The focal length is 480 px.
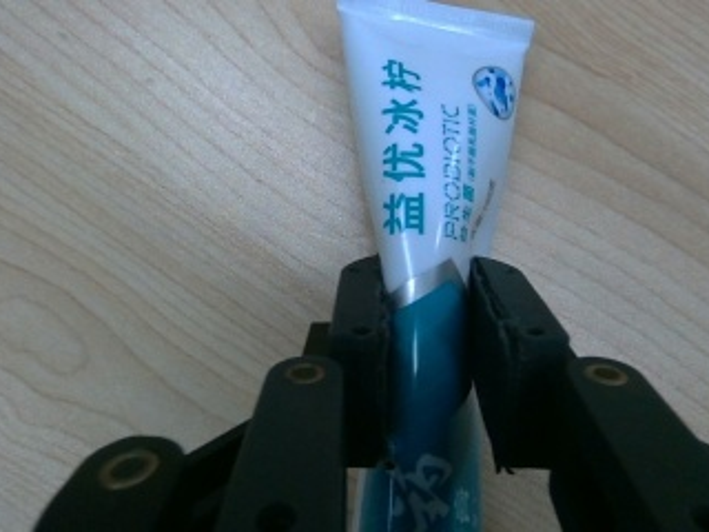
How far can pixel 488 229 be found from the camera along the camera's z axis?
0.338ft

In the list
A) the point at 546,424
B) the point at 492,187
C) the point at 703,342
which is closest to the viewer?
the point at 546,424

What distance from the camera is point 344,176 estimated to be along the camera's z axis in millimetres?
119

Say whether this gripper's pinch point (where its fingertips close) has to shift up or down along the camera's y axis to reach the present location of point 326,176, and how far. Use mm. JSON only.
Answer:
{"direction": "up", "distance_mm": 28}

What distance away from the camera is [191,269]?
11.8cm

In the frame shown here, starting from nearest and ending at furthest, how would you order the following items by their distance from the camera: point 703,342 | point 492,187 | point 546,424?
point 546,424
point 492,187
point 703,342

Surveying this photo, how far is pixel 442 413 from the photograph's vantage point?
8.0cm

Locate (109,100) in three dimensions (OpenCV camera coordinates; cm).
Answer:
(-6.0, -4.0, 12.2)

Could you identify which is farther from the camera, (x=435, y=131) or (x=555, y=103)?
(x=555, y=103)

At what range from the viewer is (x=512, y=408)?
7.0cm

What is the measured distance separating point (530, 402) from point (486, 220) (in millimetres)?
36

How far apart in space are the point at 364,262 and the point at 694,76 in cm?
10.0

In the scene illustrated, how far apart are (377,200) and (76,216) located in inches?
3.04

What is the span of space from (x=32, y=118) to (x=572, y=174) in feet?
0.439

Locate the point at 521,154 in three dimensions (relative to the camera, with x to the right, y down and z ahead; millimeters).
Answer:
(42, -28, 119)

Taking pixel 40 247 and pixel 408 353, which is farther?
pixel 40 247

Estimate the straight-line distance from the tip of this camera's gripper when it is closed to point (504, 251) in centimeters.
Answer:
2.3

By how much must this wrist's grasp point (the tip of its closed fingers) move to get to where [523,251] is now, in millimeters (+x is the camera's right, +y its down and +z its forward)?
(26, -10, 5)

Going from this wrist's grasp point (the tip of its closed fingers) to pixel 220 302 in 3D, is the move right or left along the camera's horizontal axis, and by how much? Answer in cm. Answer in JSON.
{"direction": "left", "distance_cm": 4.8}

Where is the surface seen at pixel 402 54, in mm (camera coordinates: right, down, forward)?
(9, -40, 90)

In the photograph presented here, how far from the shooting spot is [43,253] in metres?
0.119

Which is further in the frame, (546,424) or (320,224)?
(320,224)

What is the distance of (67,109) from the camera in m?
0.122

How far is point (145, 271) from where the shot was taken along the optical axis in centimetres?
11.8

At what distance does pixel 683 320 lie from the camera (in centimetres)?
11.4

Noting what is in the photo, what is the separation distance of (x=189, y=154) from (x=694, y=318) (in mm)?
131

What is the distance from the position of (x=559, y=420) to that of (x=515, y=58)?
0.068 meters
